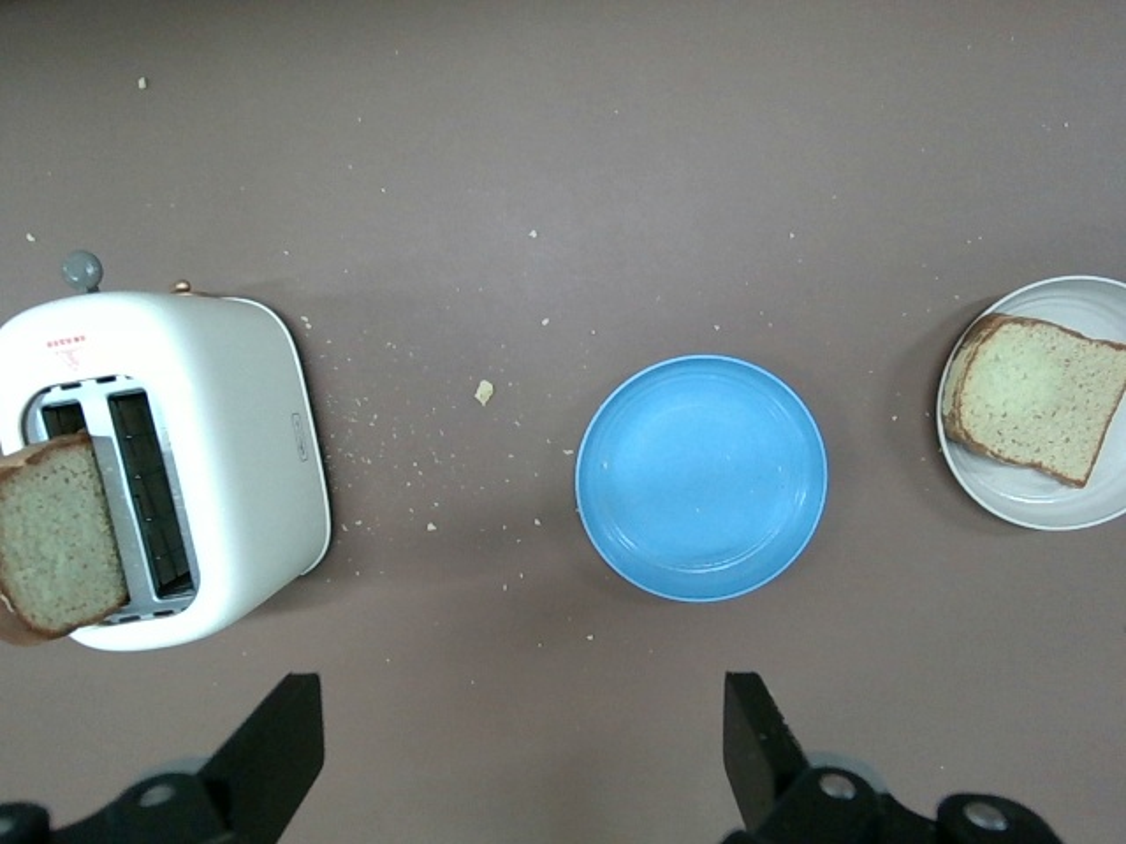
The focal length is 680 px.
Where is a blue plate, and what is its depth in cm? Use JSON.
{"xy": [701, 475], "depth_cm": 55.5}
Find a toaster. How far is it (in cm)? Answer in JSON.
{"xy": [182, 382], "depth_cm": 40.1}
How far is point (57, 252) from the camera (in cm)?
54.9
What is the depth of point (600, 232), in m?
0.539
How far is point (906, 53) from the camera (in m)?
0.518
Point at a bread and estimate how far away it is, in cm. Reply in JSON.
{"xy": [1033, 387], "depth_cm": 51.7}
